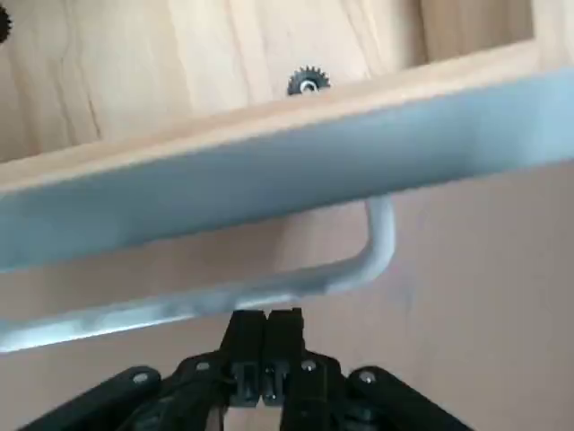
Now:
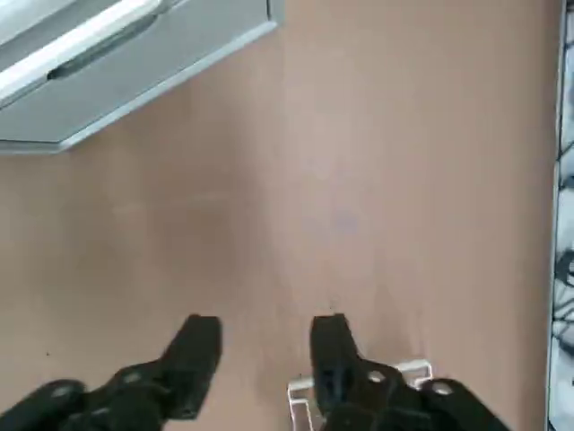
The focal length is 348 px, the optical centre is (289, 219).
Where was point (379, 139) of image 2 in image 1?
[476, 198]
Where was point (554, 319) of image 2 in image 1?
out of view
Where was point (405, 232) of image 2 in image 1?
[473, 324]
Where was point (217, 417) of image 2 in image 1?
out of view
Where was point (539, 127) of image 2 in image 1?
out of view
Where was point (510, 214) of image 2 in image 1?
out of view
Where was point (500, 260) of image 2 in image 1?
out of view
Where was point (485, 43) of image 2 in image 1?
out of view
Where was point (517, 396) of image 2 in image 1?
out of view
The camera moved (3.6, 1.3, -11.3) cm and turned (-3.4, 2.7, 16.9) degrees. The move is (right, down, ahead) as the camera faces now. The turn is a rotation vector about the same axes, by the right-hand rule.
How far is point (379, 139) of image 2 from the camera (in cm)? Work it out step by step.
Match in image 1: (476, 198)
Lens distortion: small
Without the rotation = (476, 198) rotated by (3.4, -2.7, -16.9) degrees = (440, 128)
Parallax in x = 440 - 379 = 61 px
Pixels from centre = 440 - 289 = 151 px
Depth = (focal length * move right - pixels from centre * move ahead) / parallax = (348 * 3.6 - 151 * (-11.3)) / 61 = (1252.8 - (-1706.3)) / 61 = 2959.1 / 61 = 48.5 cm
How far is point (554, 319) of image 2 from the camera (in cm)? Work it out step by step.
Match in image 1: out of view, so can't triangulate
Estimated depth ~ 54.2 cm
